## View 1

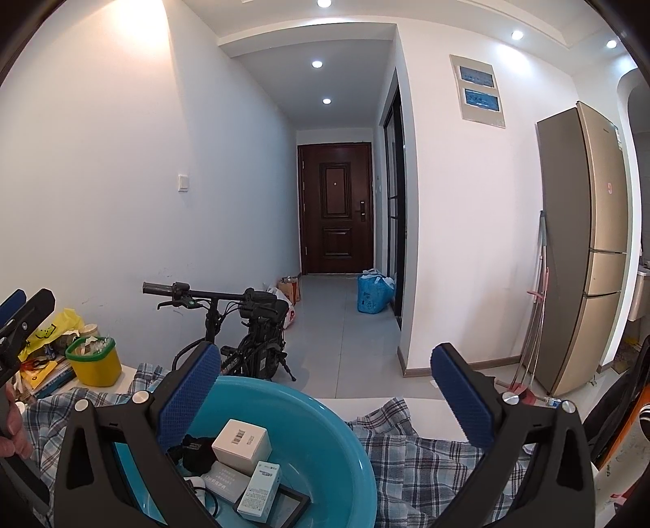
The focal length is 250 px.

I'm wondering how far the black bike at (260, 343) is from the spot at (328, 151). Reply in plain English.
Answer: Going straight from the spot at (328, 151) to the black bike at (260, 343) covers 343 centimetres.
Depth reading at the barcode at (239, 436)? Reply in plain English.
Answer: The barcode at (239, 436) is at a depth of 26 centimetres.
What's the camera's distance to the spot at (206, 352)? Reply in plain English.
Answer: The distance from the camera to the spot at (206, 352) is 9 centimetres.
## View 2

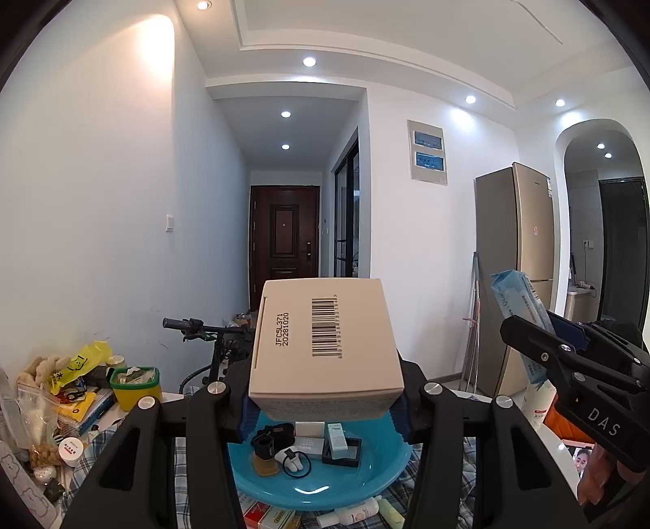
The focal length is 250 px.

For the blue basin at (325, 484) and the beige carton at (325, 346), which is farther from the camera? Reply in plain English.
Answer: When the blue basin at (325, 484) and the beige carton at (325, 346) are compared by camera distance, the farther is the blue basin.
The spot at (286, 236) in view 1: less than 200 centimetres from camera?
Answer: no
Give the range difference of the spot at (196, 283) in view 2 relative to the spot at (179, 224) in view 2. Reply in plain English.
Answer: From the viewpoint, the spot at (196, 283) in view 2 is farther than the spot at (179, 224) in view 2 by approximately 34 centimetres.
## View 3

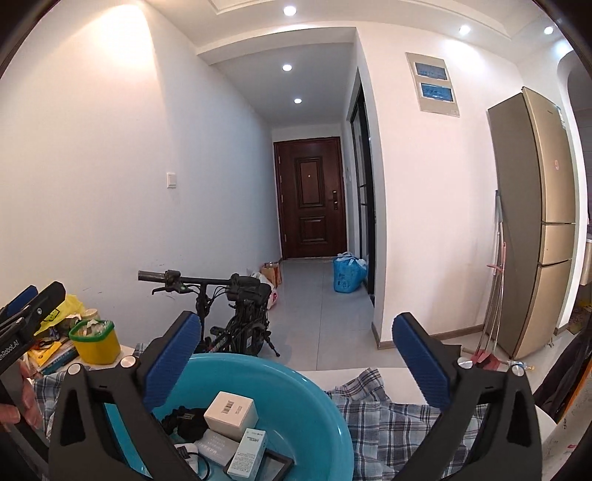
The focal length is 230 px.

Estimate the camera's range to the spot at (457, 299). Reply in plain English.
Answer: The spot at (457, 299) sits 133 centimetres from the camera.
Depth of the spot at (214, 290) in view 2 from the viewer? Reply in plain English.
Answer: The spot at (214, 290) in view 2 sits 222 centimetres from the camera.
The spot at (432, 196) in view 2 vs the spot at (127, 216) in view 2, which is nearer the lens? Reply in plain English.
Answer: Checking the spot at (432, 196) in view 2 against the spot at (127, 216) in view 2, the one with less depth is the spot at (127, 216) in view 2.
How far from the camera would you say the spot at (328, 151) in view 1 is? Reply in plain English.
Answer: Relative to the camera, the spot at (328, 151) in view 1 sits at a depth of 373 centimetres.
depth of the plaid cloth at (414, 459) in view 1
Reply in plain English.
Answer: The range from the camera to the plaid cloth at (414, 459) in view 1 is 25 centimetres.
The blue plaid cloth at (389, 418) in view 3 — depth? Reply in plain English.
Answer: The blue plaid cloth at (389, 418) in view 3 is at a depth of 25 centimetres.
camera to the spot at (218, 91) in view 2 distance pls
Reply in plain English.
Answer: The camera is separated from the spot at (218, 91) in view 2 by 145 centimetres.
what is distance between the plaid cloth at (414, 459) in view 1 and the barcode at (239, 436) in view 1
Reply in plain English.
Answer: The 3D distance between the plaid cloth at (414, 459) in view 1 and the barcode at (239, 436) in view 1 comes to 24 centimetres.
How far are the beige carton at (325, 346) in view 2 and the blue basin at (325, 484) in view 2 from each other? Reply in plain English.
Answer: The distance from the beige carton at (325, 346) in view 2 to the blue basin at (325, 484) in view 2 is 41 centimetres.
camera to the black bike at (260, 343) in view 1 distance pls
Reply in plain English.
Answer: The range from the camera to the black bike at (260, 343) in view 1 is 123 centimetres.
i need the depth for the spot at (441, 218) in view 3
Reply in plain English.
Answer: The camera is separated from the spot at (441, 218) in view 3 by 124 centimetres.
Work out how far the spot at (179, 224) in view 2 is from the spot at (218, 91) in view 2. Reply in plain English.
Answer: Measured point to point, the spot at (179, 224) in view 2 and the spot at (218, 91) in view 2 are 114 centimetres apart.
